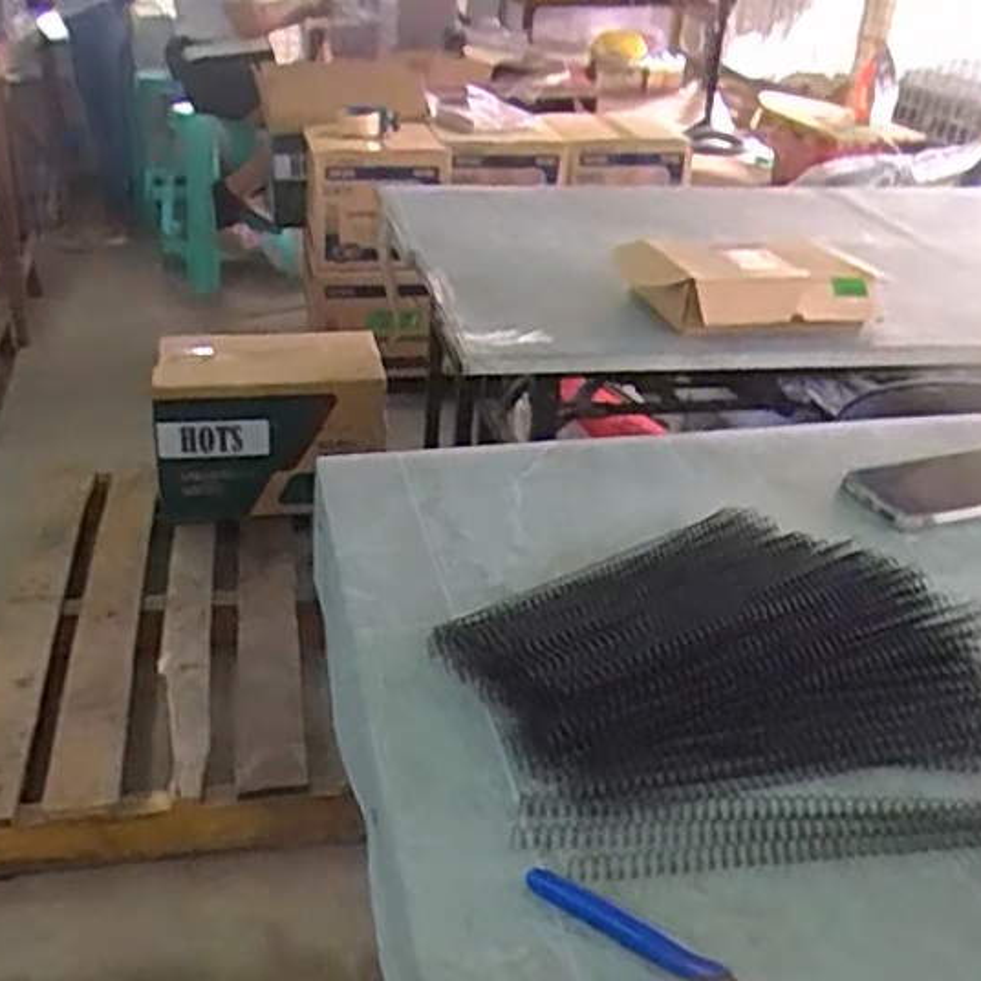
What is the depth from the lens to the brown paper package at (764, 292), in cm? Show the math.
Opposite edges: (619, 273), (884, 277)
Actual span across the view: about 37.6 cm
Span in pixels = sqrt((884 - 619)^2 + (277 - 273)^2) = 265 px
Focal length: about 1040 px
Depth = focal length * actual span / span in pixels = 1040 * 37.6 / 265 = 147.6 cm
